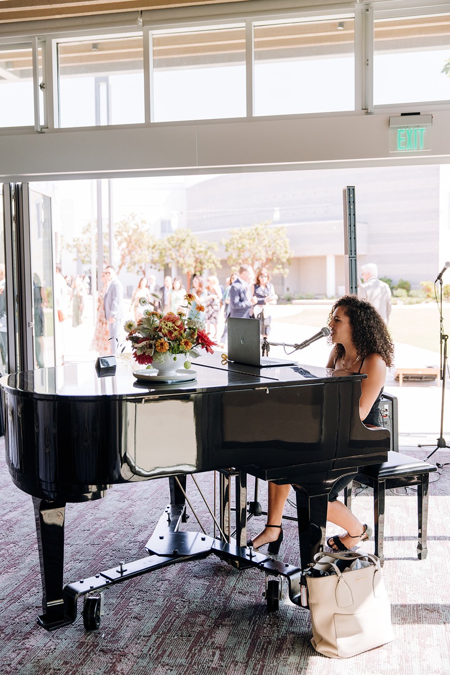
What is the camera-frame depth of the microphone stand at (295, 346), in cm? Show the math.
Edges: (261, 346), (306, 346)
Real size across the line of sight ≈ 24.3 cm
Size in the image = 306 - 261 = 45 px
Focal length ≈ 640 px
Distance = focal length * real size / size in the image = 640 * 24.3 / 45 = 345.6 cm
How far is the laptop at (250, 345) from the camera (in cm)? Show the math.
Edges: (229, 361), (294, 361)
Real size across the line of sight ≈ 30.7 cm
Size in the image = 294 - 229 = 65 px
Distance = focal length * real size / size in the image = 640 * 30.7 / 65 = 302.3 cm
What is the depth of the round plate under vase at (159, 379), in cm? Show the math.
Edges: (133, 375), (196, 377)
Real size across the line of sight ≈ 26.6 cm
Size in the image = sqrt((196 - 133)^2 + (377 - 375)^2) = 63 px
Distance = focal length * real size / size in the image = 640 * 26.6 / 63 = 270.2 cm
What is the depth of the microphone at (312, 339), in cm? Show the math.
Edges: (294, 348), (330, 329)
Real size across the line of sight ≈ 17.7 cm
Size in the image = sqrt((330 - 294)^2 + (348 - 329)^2) = 41 px
Distance = focal length * real size / size in the image = 640 * 17.7 / 41 = 276.3 cm
